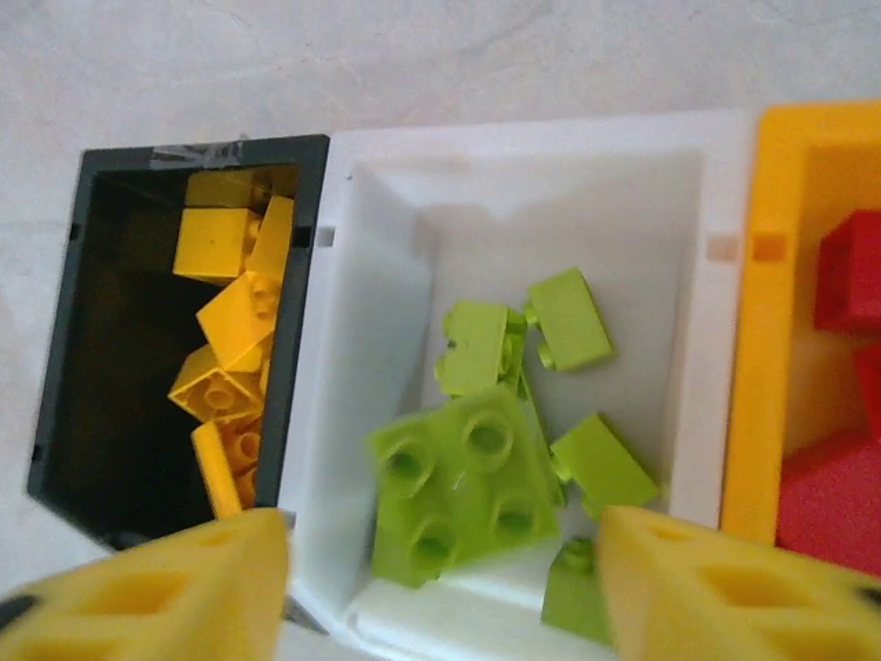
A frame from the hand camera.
### how much further does the gripper need to advance to be level with the white bin @ x=525, y=139
A rough figure will do.
4 inches more.

### Wrist camera view: which way, up or down, to aim the gripper at the orange bin @ x=764, y=346?
Camera frame says up.

### How much lateral travel brings the tool tip in line with the black bin @ x=54, y=346? A rough figure will do.
Roughly 6 inches left for the black bin @ x=54, y=346.

### Tell me whether the hand should shift up or down, as the wrist camera sees it, to point at the white bin @ x=525, y=139.
Up in the wrist-cam view.

### Left/right offset of the orange bin @ x=764, y=346 with respect to the end effector? A rough figure will do.
For the orange bin @ x=764, y=346: 3 inches right.

### How far should you strafe to line up with the white bin @ x=525, y=139? A rough figure will do.
About 1 inch right.

